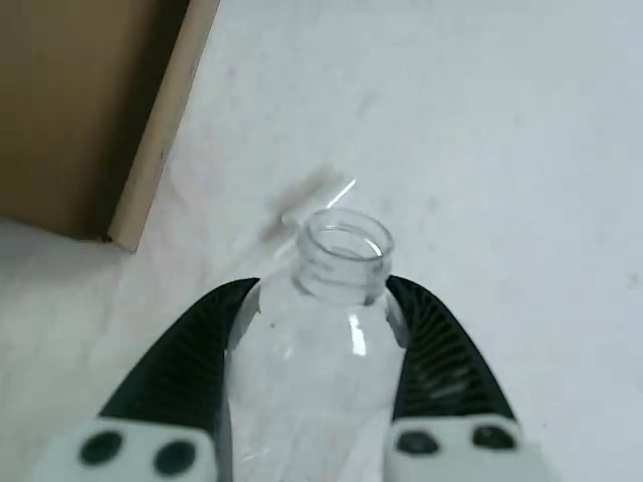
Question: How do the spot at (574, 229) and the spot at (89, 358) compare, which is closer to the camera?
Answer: the spot at (89, 358)

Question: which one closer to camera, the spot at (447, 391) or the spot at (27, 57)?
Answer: the spot at (447, 391)

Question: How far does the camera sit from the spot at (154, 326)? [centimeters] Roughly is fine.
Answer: 24 centimeters

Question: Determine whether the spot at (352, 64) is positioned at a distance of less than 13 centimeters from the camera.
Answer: no

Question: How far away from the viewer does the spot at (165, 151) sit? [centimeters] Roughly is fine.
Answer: 22 centimeters

